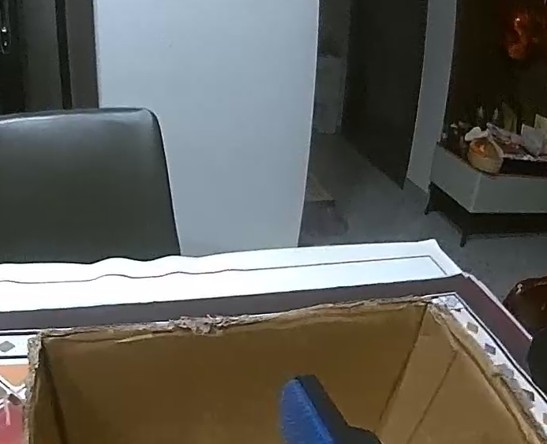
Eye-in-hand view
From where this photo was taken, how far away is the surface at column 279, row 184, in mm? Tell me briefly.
Its depth is about 1441 mm.
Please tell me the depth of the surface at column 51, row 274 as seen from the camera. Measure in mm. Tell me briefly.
516 mm or so.
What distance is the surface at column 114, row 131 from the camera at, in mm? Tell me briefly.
It's 776 mm away.
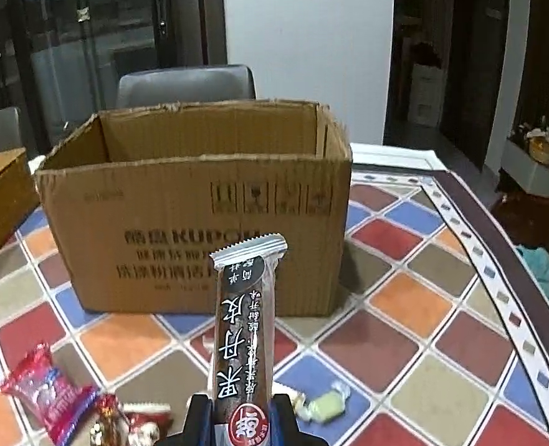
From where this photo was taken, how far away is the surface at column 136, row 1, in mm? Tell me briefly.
Its depth is about 1277 mm.
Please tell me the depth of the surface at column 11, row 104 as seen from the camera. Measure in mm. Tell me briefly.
1519 mm or so.
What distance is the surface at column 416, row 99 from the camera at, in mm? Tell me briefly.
It's 3266 mm away.
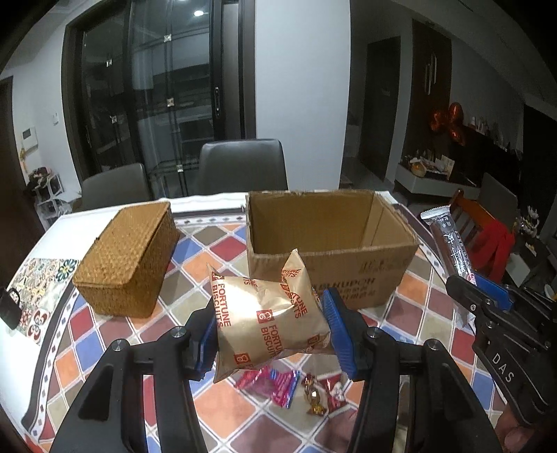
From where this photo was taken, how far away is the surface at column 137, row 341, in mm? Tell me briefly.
Its depth is about 274 mm.
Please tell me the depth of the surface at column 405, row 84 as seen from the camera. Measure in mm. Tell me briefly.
1671 mm or so.
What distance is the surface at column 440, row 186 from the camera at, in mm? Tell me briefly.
It's 1895 mm away.
